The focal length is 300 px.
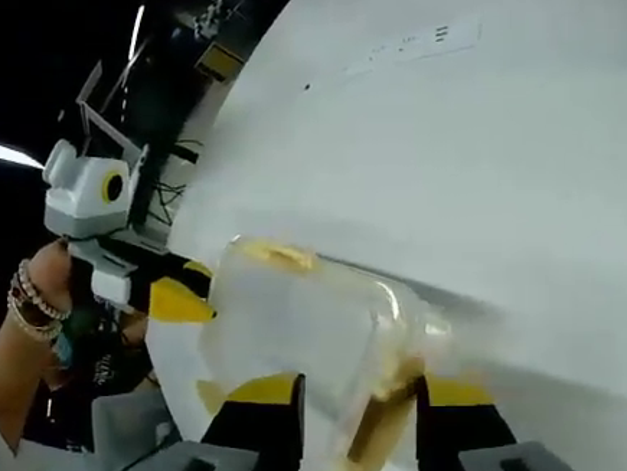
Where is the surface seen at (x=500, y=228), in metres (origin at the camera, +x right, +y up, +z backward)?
(0.108, 0.005, -0.154)

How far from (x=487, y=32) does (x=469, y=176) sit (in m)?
0.157

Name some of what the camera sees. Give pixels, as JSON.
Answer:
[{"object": "yellowish latch", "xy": [378, 429]}]

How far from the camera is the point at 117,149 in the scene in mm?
804

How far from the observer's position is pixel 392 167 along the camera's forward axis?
9.26 inches

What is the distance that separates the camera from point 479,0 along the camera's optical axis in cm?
21.4

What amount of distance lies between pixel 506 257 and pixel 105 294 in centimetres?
26.5

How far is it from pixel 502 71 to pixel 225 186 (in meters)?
0.454

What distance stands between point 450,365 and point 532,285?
6.5 centimetres

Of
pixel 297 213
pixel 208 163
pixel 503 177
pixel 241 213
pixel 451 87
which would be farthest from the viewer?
pixel 208 163

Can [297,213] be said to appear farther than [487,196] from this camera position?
Yes

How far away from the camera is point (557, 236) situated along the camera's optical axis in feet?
0.411

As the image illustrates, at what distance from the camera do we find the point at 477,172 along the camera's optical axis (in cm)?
17.6

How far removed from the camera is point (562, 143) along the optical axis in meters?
0.132

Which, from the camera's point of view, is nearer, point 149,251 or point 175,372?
point 149,251

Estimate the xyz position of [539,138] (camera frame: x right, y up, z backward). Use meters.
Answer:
(0.139, 0.063, -0.145)

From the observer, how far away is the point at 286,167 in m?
0.369

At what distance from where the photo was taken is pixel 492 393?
4.98 inches
